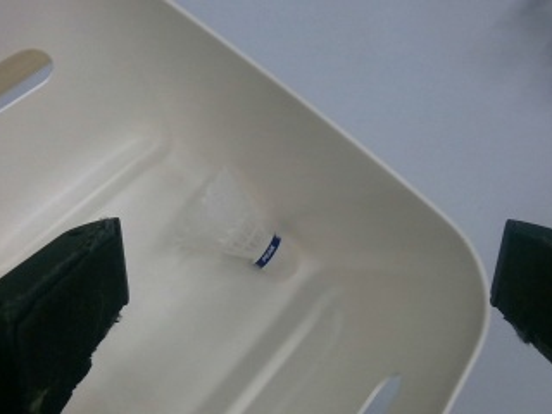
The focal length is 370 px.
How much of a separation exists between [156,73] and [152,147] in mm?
77

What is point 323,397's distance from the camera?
0.247 metres

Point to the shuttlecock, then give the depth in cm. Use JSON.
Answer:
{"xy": [233, 228], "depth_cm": 26.0}

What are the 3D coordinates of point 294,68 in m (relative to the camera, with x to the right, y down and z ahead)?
(0.017, -0.133, 0.357)

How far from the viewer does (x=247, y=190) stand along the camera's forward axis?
261 mm

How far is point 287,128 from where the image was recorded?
178mm

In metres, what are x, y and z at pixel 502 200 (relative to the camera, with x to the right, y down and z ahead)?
(0.191, -0.005, 0.314)

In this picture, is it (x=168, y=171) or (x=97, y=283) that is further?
(x=168, y=171)

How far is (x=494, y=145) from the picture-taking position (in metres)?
0.335

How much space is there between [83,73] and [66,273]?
0.213 meters

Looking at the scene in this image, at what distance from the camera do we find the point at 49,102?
0.232 meters

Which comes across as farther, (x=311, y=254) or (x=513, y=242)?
(x=311, y=254)

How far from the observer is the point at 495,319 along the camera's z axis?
27.4 cm

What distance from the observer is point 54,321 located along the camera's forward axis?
6.0 cm

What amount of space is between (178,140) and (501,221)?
271mm

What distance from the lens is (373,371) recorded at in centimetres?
18.8

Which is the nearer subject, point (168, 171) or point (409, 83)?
point (168, 171)

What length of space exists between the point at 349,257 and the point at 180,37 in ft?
0.521
